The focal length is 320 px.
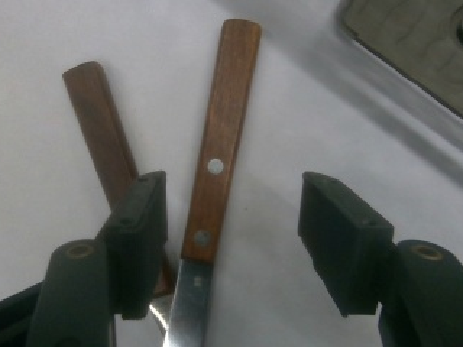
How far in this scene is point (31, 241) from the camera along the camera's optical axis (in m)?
0.125

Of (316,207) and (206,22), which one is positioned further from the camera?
(206,22)

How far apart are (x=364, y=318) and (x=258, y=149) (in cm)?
8.0

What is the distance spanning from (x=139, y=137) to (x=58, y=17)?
0.217 ft

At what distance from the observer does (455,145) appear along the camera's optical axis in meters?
0.136

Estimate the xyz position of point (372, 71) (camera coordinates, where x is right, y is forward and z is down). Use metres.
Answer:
(0.059, 0.137, -0.043)

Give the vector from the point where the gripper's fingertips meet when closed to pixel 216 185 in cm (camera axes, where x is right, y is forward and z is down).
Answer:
(-0.6, 0.8, -0.2)

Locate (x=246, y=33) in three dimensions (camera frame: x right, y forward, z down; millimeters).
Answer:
(6, 125, -55)

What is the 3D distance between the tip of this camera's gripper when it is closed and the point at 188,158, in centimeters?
2.9

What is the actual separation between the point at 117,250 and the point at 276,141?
0.281 feet

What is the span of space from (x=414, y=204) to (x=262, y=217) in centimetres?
6.2

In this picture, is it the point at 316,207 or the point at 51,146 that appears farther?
the point at 51,146

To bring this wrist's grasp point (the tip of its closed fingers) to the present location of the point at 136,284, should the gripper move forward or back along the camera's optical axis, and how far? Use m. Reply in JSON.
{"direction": "back", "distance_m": 0.045}

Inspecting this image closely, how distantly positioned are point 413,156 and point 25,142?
6.44 inches

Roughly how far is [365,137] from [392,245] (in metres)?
0.074

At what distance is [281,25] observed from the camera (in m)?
0.137

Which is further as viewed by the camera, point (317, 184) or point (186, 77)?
point (186, 77)

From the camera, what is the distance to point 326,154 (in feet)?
0.438

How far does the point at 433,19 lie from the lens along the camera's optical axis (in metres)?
0.133

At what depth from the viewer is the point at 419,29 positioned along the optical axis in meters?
0.132

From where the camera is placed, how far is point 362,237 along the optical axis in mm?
69

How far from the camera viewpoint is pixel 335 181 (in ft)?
0.301

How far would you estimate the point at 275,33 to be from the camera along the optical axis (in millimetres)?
137

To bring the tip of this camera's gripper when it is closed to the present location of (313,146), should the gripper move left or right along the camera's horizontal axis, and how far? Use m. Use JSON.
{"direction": "right", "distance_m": 0.034}

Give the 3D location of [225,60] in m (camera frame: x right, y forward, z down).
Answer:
(-0.003, 0.125, -0.045)
